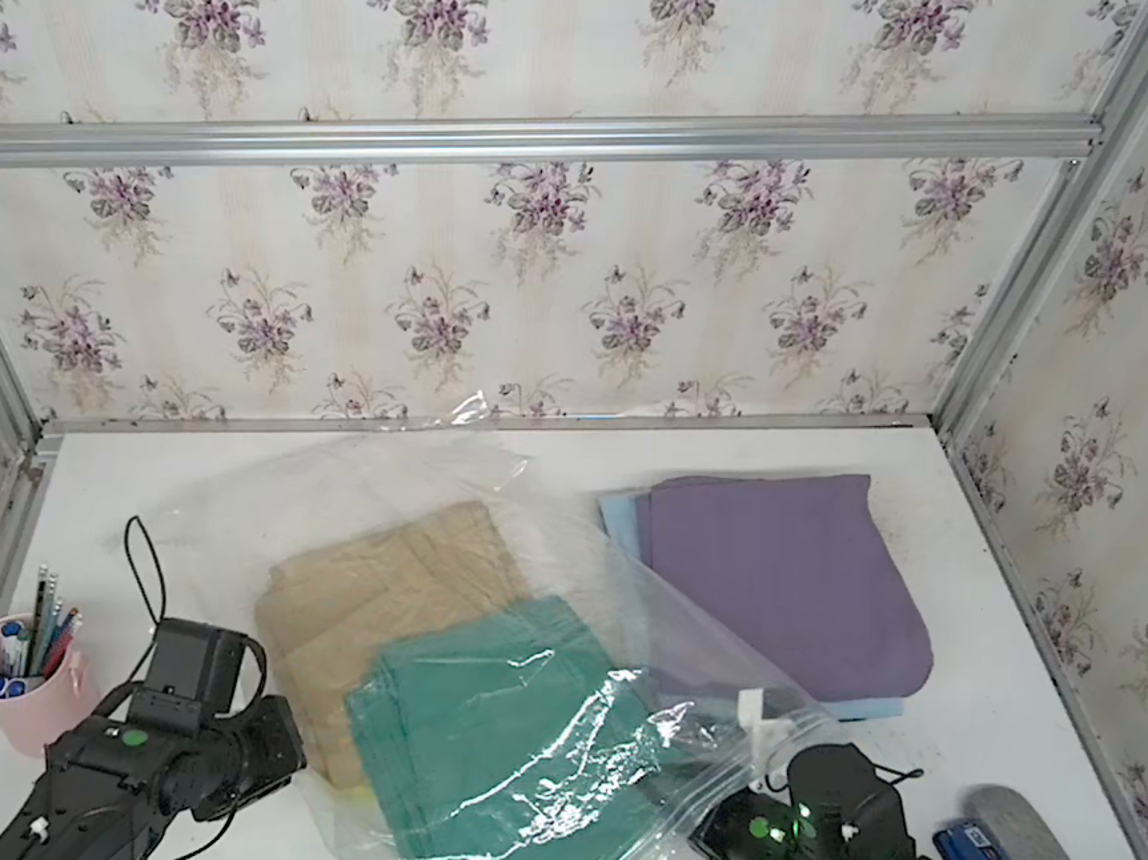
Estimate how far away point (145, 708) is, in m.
0.66
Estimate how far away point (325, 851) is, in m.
0.77
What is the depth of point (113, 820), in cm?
55.0
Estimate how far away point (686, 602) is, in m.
0.84
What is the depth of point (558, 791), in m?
0.75
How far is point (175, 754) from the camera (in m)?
0.60
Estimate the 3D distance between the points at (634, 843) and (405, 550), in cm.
40.8
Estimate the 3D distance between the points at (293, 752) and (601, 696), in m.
0.24
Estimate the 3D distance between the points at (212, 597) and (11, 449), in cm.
42.2
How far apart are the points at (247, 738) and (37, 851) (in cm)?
23.3
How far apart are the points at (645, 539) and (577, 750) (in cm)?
31.4
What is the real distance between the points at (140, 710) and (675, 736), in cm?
38.8
